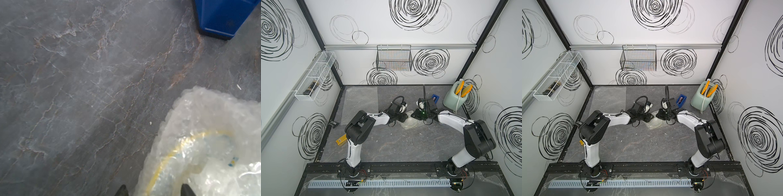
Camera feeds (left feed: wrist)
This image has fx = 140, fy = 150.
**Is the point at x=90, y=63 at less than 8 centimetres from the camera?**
no

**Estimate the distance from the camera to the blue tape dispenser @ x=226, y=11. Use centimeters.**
The blue tape dispenser @ x=226, y=11 sits about 16.4 centimetres away.

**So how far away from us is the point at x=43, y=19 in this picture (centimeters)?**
15.9 centimetres or so.

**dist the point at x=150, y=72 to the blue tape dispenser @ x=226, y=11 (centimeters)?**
Roughly 12.1 centimetres.

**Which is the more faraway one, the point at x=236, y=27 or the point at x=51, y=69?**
The point at x=236, y=27 is the farther one.

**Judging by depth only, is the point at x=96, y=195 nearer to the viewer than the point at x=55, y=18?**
yes

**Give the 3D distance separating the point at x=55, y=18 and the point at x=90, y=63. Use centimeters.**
Estimated: 5.5 centimetres.

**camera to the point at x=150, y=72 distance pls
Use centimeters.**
Approximately 15.8 centimetres.

